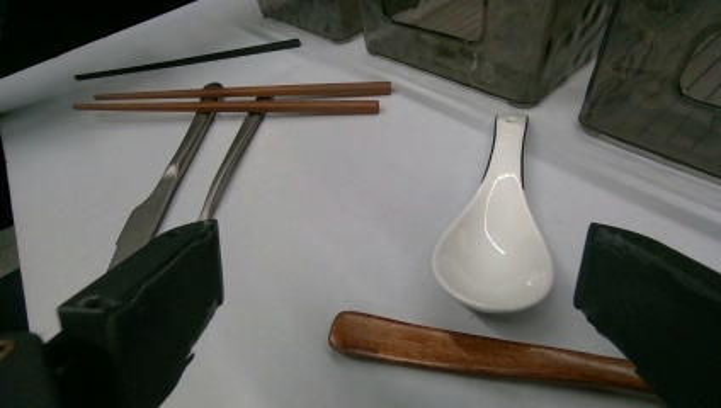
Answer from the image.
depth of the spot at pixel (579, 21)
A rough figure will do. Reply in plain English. It's about 0.20 meters away.
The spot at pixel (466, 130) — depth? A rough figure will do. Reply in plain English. 0.21 meters.
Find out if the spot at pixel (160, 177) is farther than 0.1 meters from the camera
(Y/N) Y.
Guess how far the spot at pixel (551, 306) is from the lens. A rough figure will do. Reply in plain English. The depth is 0.14 meters.
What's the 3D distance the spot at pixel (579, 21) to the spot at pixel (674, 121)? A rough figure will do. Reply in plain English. The distance is about 0.08 meters.
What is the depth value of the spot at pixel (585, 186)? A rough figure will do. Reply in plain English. Maybe 0.17 meters.
